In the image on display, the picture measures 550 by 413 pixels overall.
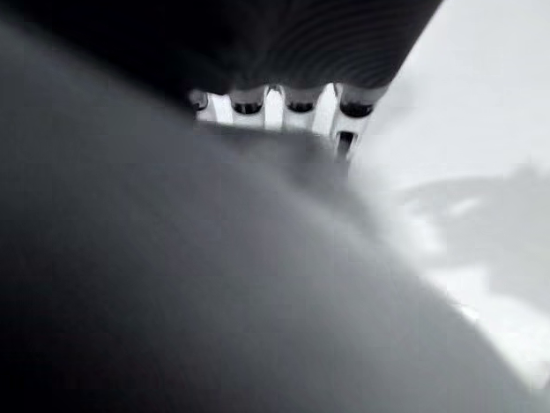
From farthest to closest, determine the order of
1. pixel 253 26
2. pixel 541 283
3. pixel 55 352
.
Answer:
pixel 541 283, pixel 253 26, pixel 55 352

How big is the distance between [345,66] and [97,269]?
0.223 feet

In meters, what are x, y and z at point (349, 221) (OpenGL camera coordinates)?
(0.027, -0.006, -0.103)

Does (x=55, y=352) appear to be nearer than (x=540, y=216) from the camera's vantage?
Yes

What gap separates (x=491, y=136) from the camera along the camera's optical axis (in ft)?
0.59

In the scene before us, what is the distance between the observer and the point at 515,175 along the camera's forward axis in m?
0.17

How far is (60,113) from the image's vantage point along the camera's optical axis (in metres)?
0.05

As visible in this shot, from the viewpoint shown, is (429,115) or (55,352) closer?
(55,352)

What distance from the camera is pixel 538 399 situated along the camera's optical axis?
0.07 m

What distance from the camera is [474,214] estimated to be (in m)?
0.17

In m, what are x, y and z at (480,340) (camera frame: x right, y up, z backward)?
(0.054, -0.035, -0.074)

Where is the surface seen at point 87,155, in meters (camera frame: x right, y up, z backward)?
(-0.032, 0.009, -0.047)

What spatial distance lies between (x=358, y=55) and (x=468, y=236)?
154 mm

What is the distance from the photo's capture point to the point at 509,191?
6.82 inches

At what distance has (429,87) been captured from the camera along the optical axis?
19.1 centimetres

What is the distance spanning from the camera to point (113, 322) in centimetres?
3.8

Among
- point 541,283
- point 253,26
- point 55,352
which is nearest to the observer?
point 55,352

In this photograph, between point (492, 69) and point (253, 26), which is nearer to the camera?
point (253, 26)

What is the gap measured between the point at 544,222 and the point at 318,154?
0.16 meters

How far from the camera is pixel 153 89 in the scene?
66mm

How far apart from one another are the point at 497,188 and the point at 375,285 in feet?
0.55

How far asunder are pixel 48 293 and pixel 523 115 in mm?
243
